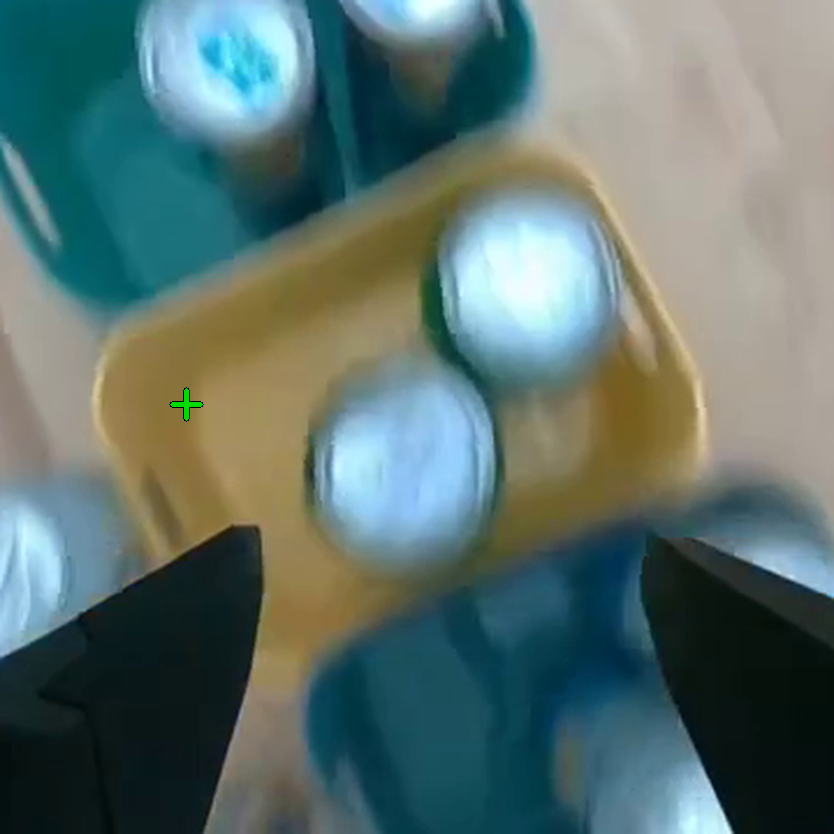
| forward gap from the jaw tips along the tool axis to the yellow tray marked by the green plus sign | 21.6cm |
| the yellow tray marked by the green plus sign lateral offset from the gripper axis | Left by 9.7cm |
